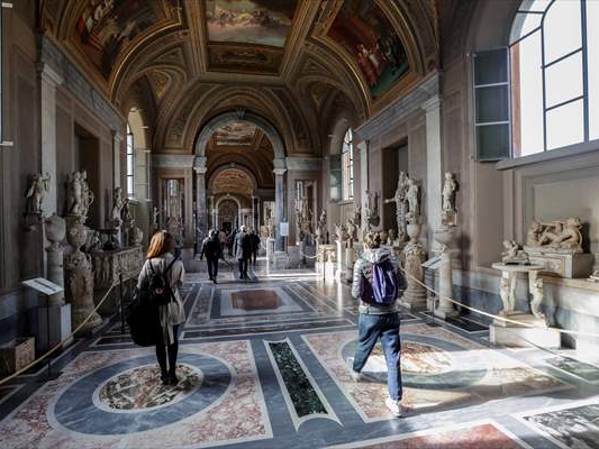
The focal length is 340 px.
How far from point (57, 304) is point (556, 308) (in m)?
7.87

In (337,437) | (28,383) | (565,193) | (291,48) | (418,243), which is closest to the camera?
(337,437)

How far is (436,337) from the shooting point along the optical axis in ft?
18.9

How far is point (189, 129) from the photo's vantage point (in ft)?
51.7

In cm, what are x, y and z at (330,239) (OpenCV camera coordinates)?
(150, 73, 1651)

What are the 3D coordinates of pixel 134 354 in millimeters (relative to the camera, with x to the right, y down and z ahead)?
(-2478, 1946, 5013)

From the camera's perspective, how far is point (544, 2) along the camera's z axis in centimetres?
646

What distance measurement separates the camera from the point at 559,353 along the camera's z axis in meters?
5.05

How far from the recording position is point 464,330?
608 cm

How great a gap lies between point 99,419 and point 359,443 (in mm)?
2474

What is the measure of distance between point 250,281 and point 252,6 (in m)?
8.49

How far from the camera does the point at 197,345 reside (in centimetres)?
542

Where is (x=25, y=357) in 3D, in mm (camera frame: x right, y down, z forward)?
(-3642, 1769, 4386)

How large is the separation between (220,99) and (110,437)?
1501 centimetres

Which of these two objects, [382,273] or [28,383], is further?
[28,383]

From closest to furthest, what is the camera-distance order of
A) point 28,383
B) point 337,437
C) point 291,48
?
1. point 337,437
2. point 28,383
3. point 291,48

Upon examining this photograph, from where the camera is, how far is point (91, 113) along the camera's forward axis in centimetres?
820

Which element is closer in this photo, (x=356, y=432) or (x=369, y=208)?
(x=356, y=432)

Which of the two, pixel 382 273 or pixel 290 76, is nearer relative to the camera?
pixel 382 273

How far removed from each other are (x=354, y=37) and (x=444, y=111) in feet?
13.6

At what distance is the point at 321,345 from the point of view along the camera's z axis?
17.6 feet

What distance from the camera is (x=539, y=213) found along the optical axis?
6401 mm

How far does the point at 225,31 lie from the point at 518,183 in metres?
9.78
